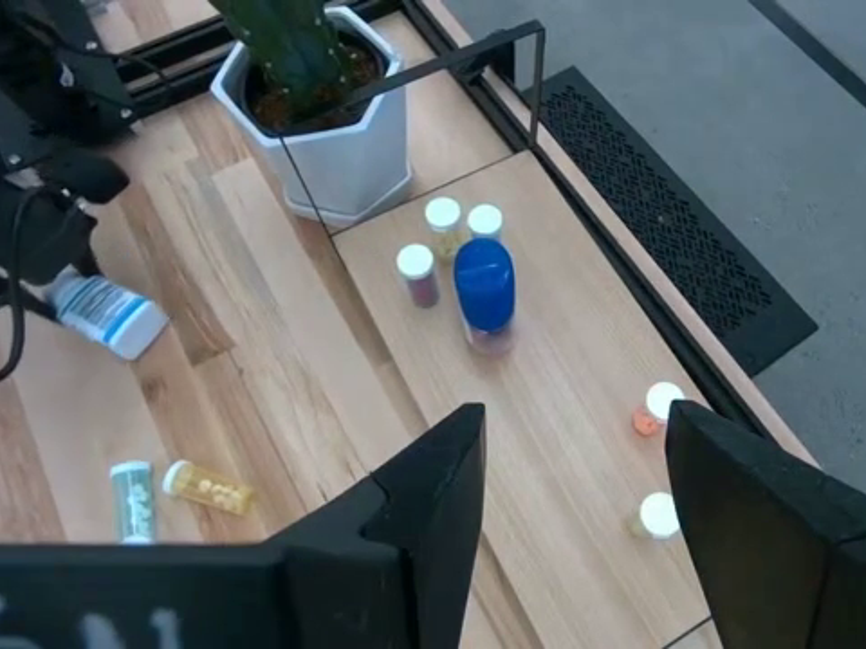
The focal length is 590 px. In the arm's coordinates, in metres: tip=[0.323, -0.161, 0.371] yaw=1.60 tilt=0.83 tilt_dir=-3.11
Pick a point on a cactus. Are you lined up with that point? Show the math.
Cactus: at (285, 29)
Spot straight below the gripper: (534, 569)
Gap right in the picture ≈ -0.170 m
Gap up in the picture ≈ 0.318 m
Picture right, in the arm's axes = (cos(yaw), sin(yaw)) = (cos(1.60), sin(1.60)) = (-0.029, 1.000)
Picture up, in the arm's axes = (-sin(yaw), cos(yaw)) = (-1.000, -0.029)
Move = gap right × picture right + gap up × picture up = -0.170 × (-0.029, 1.000) + 0.318 × (-1.000, -0.029) = (-0.313, -0.179) m
Goal = tip + move = (0.323, -0.161) + (-0.313, -0.179) = (0.010, -0.340) m
Distance to move = √((-0.313)² + (-0.179)²) = 0.361 m
Lined up (within 0.02 m)? 0.361 ≥ 0.02, so no
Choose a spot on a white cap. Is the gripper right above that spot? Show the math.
White cap: at (414, 260)
Spot straight below the gripper: (534, 569)
Gap right in the picture ≈ -0.089 m
Gap up in the picture ≈ 0.203 m
Picture right, in the arm's axes = (cos(yaw), sin(yaw)) = (cos(1.60), sin(1.60)) = (-0.029, 1.000)
Picture up, in the arm's axes = (-sin(yaw), cos(yaw)) = (-1.000, -0.029)
Move = gap right × picture right + gap up × picture up = -0.089 × (-0.029, 1.000) + 0.203 × (-1.000, -0.029) = (-0.200, -0.095) m
Goal = tip + move = (0.323, -0.161) + (-0.200, -0.095) = (0.123, -0.256) m
Distance to move = √((-0.200)² + (-0.095)²) = 0.221 m
Lined up (within 0.02 m)? 0.221 ≥ 0.02, so no
